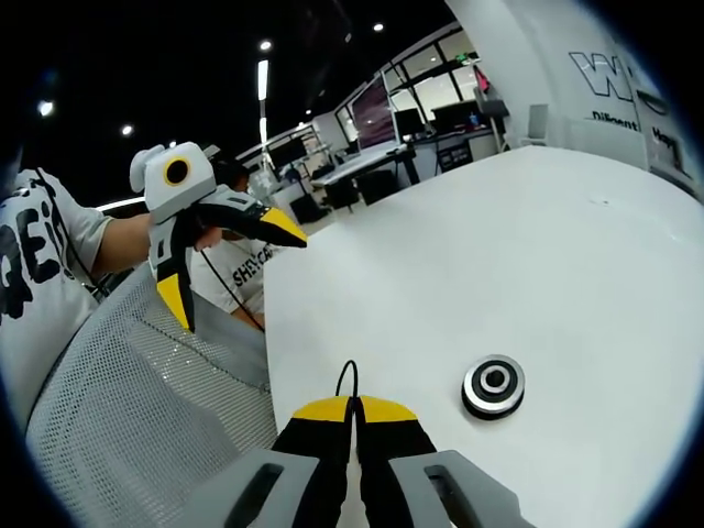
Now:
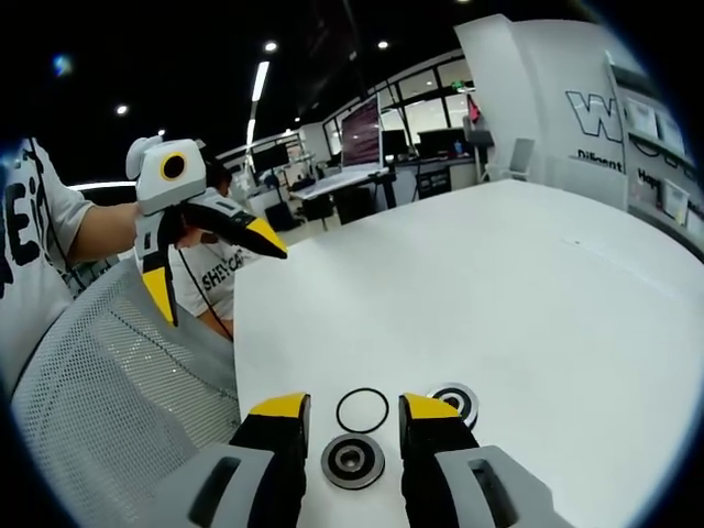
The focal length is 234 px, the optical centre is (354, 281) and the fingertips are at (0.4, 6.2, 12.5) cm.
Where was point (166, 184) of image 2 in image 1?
[172, 189]
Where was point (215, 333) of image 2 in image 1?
[249, 328]
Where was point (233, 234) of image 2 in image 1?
[250, 229]
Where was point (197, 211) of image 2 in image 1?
[210, 210]
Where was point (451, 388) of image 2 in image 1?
[495, 361]
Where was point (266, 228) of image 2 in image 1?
[284, 218]
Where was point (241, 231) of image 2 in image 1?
[257, 224]
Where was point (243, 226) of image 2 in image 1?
[257, 218]
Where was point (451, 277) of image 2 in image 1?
[484, 246]
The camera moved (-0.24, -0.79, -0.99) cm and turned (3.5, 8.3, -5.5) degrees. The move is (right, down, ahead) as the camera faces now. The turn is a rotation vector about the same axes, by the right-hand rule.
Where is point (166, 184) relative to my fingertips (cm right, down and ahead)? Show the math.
In image 1: (172, 189)
Lens distortion: too large to triangulate
Depth by eye ~ 15.6 cm
Right of the camera ~ -18.0 cm
Down from the camera ~ -9.4 cm
From the fingertips = (right, down, depth) - fingertips = (-18.0, -9.4, 15.6) - (0.4, 6.2, 12.5) = (-18.4, -15.6, 3.1) cm
Between the fingers? no
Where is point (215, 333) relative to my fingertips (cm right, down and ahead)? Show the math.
In image 1: (249, 328)
Lens distortion: too large to triangulate
Depth by eye ~ 28.0 cm
Right of the camera ~ -19.4 cm
Down from the camera ~ 7.3 cm
From the fingertips = (right, down, depth) - fingertips = (-19.4, 7.3, 28.0) - (0.4, 6.2, 12.5) = (-19.8, 1.1, 15.5) cm
Between the fingers? no
